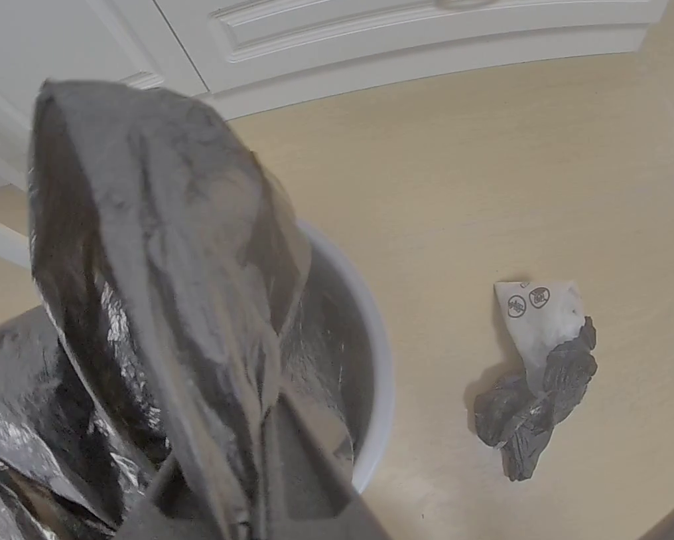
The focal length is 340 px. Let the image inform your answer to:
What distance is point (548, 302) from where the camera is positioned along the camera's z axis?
344mm

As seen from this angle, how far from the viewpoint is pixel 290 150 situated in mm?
506

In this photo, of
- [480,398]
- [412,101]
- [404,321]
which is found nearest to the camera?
[480,398]

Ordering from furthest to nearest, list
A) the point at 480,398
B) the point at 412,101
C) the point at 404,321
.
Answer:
the point at 412,101 > the point at 404,321 > the point at 480,398

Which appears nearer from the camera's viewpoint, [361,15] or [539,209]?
[361,15]

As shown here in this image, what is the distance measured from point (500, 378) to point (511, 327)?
5.5 cm

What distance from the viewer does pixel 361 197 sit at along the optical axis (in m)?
0.475

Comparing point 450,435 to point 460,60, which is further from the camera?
point 460,60

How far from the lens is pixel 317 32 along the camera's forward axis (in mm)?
391

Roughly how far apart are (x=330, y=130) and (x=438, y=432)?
0.430 metres

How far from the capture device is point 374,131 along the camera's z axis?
501 millimetres

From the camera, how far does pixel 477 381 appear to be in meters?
0.397

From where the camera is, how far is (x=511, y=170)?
463mm

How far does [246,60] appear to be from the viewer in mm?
407

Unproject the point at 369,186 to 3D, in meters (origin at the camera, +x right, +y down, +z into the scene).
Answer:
(0.047, -0.114, 0.478)

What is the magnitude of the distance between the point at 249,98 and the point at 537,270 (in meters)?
0.480

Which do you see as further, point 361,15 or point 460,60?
point 460,60

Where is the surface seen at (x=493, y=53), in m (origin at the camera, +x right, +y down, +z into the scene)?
(0.267, -0.323, 0.477)

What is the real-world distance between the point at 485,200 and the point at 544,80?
259 millimetres

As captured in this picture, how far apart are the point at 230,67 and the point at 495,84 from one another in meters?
0.420

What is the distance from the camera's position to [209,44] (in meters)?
0.368

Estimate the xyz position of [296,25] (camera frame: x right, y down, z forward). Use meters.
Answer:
(-0.038, -0.308, 0.371)

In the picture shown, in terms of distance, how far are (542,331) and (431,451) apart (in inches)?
6.76
